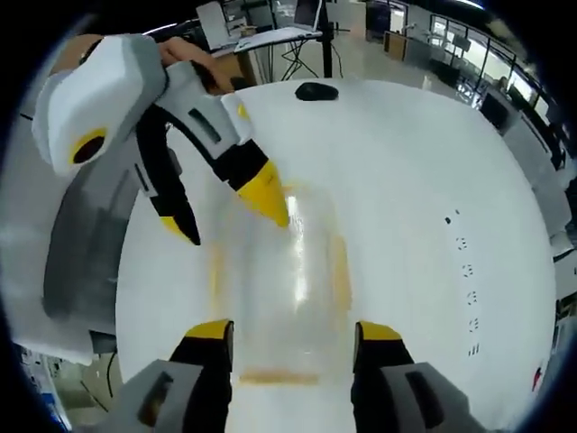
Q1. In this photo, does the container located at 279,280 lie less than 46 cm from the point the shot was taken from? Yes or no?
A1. Yes

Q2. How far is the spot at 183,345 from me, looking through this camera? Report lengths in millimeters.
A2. 66 mm

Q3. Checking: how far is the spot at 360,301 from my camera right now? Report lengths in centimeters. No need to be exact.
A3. 20 cm

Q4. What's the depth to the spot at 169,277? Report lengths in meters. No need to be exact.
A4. 0.24 m

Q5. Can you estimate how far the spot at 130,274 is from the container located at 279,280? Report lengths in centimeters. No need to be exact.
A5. 28 cm

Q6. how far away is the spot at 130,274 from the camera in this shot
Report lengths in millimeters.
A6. 246 mm

